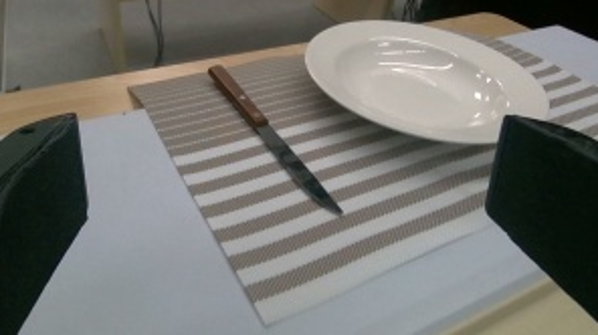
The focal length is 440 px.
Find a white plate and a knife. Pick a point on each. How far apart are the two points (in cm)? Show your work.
White plate: pixel (411, 75), depth: about 45.3 cm
Knife: pixel (302, 174), depth: about 33.0 cm
Difference across the image: about 15.8 cm
Depth difference = 45.3 - 33.0 = 12.3 cm
Straight-line distance = sqrt(difference across the image^2 + depth difference^2) = sqrt(15.8^2 + 12.3^2) = 20.0 cm
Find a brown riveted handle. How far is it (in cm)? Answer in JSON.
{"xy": [227, 85], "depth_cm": 41.1}
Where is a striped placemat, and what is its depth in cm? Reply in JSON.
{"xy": [405, 182], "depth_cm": 33.3}
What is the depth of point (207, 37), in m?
1.992
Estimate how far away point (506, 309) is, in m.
0.244
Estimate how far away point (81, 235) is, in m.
0.278
